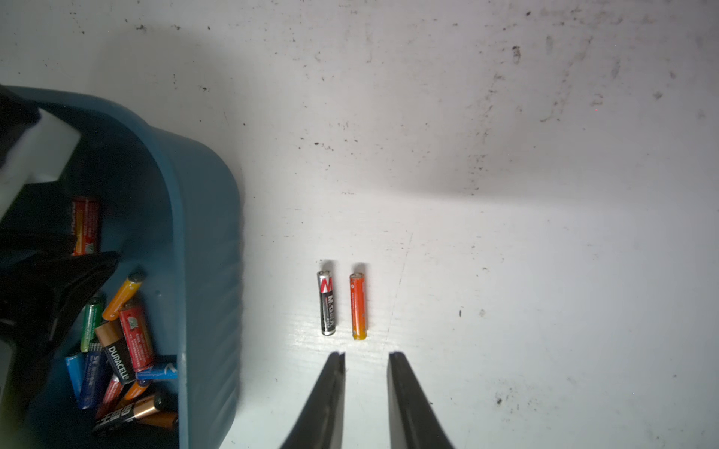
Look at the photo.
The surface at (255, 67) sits 165 mm from the camera.
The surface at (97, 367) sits 202 mm from the camera.
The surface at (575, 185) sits 153 mm from the camera.
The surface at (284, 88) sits 164 mm from the camera.
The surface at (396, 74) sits 156 mm from the camera.
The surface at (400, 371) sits 81 mm from the camera.
